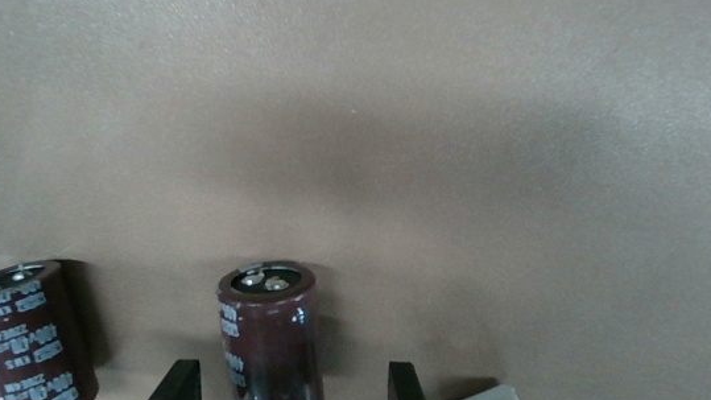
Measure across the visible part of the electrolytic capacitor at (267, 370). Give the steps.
Physical size ≈ 2.5 cm
Opposite edges: (229, 374), (316, 367)
Size in pixels = √((316 − 229)² + (374 − 367)²) = 87 px
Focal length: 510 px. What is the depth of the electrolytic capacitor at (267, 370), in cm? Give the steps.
Distance from the camera = focal length × physical size / size in pixels = 510 × 2.5 / 87 = 14.7 cm
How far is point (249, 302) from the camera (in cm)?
13.9
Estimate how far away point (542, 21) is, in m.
0.147
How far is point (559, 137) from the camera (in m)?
0.156
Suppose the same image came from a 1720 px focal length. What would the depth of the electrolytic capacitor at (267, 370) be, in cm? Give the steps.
Distance from the camera = focal length × physical size / size in pixels = 1720 × 2.5 / 87 = 49.4 cm
